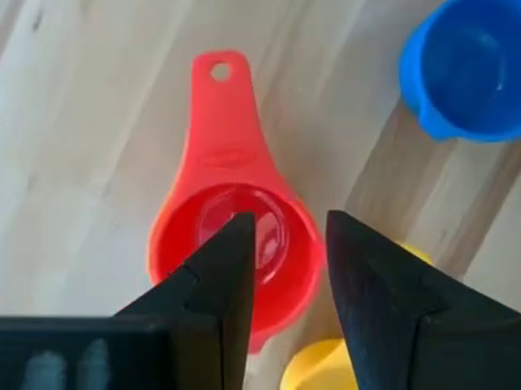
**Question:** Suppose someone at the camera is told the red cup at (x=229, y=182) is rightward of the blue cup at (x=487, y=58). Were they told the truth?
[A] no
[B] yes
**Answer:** A

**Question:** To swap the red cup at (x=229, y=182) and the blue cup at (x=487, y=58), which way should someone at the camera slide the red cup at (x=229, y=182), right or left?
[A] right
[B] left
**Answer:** A

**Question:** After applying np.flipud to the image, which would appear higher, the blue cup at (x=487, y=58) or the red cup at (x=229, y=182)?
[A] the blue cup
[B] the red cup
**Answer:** B

